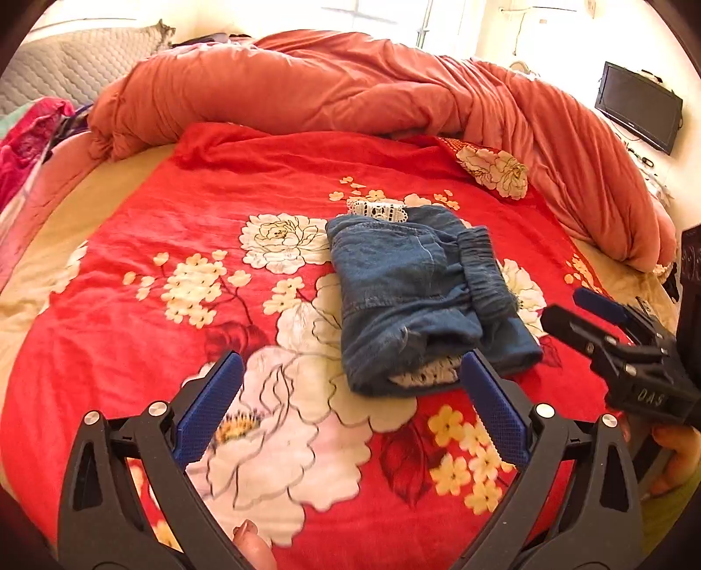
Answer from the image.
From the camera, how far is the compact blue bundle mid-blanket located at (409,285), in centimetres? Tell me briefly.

About 19 centimeters.

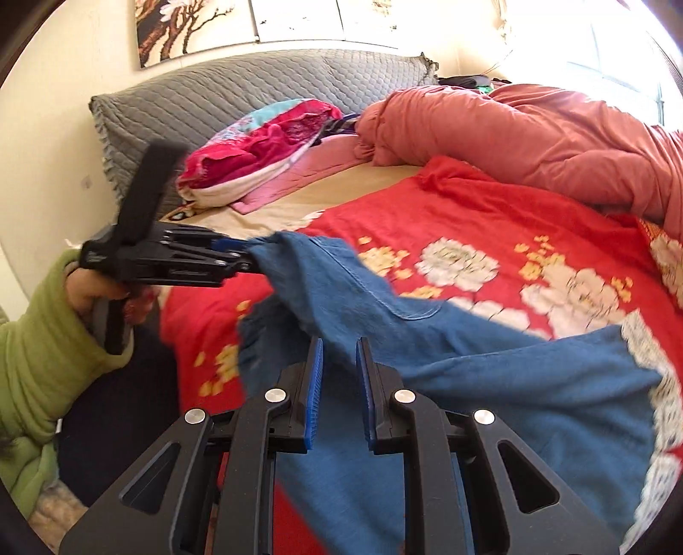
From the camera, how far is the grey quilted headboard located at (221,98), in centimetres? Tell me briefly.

About 78 centimeters.

